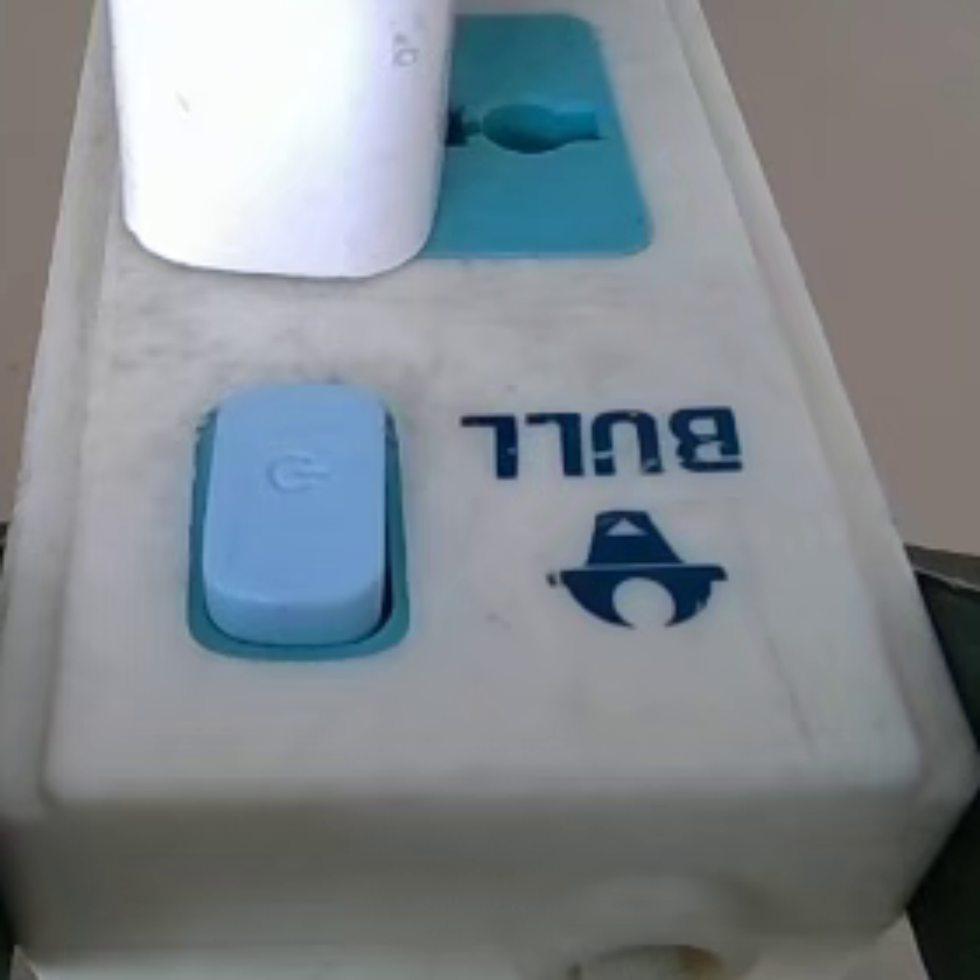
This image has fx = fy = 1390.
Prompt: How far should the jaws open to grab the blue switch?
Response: 1.2 cm

